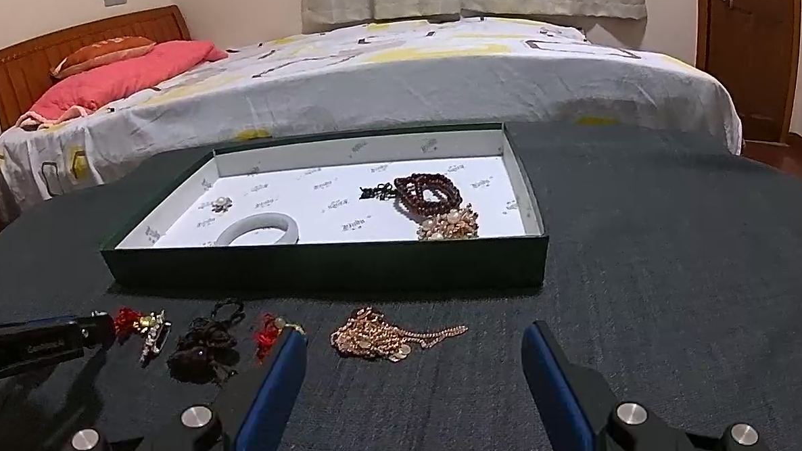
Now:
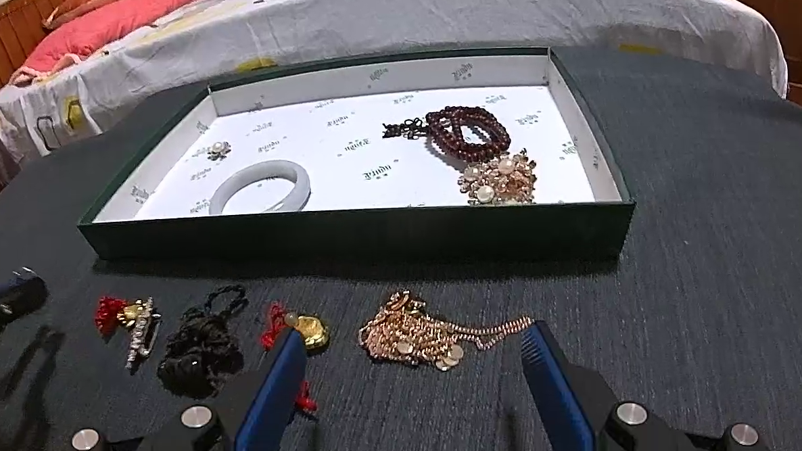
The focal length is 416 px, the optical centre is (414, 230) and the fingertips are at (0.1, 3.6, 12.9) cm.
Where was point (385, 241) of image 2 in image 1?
[354, 269]
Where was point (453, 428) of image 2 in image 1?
[398, 402]
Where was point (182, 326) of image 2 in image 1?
[190, 329]
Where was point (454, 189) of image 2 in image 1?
[413, 237]
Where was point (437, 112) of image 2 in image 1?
[404, 178]
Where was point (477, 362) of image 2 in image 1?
[420, 356]
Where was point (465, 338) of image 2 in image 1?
[413, 340]
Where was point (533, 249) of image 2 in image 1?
[472, 277]
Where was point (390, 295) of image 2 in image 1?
[357, 310]
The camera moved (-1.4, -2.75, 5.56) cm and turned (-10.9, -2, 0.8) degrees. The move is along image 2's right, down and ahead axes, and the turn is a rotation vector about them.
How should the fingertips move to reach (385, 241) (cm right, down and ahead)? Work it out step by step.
In image 1: (354, 269)
Lens distortion: small
Without the rotation = (354, 269) rotated by (10.9, 2, -0.8) degrees = (369, 190)
Disparity in y = 190 − 241 = -51 px
Pixels from centre = 190 − 230 = -40 px
Depth = (focal length × move down − pixels from centre × move ahead) ÷ disparity = (416 × (-2.75) − (-40) × 5.56) ÷ (-51) = (-1144 − (-222.4)) ÷ (-51) = -921.6 ÷ (-51) = 18.1 cm
Right of the camera = (x − centre x) × depth ÷ focal length = (385 − 414) × 18.1 ÷ 416 = -1.3 cm
Down from the camera = (y − centre y) × depth ÷ focal length = (241 − 230) × 18.1 ÷ 416 = 0.5 cm
Offset = (right, down, depth) − fingertips = (-1.3, 0.5, 18.1) − (0.1, 3.6, 12.9) = (-1.4, -3.1, 5.2) cm
Between the fingers? no
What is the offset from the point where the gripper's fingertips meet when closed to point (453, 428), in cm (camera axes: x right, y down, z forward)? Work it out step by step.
In image 1: (398, 402)
Lens distortion: large, but it has little effect on this depth
Without the rotation = (398, 402) rotated by (10.9, 2, -0.8) degrees = (415, 315)
Disparity in y = 315 − 428 = -113 px
Pixels from centre = 315 − 230 = 85 px
Depth = (focal length × move down − pixels from centre × move ahead) ÷ disparity = (416 × (-2.75) − 85 × 5.56) ÷ (-113) = (-1144 − 472.6) ÷ (-113) = -1616.6 ÷ (-113) = 14.3 cm
Right of the camera ≈ 1.4 cm
Down from the camera ≈ 7.5 cm
Offset = (right, down, depth) − fingertips = (1.4, 7.5, 14.3) − (0.1, 3.6, 12.9) = (1.3, 3.9, 1.4) cm
Between the fingers? no
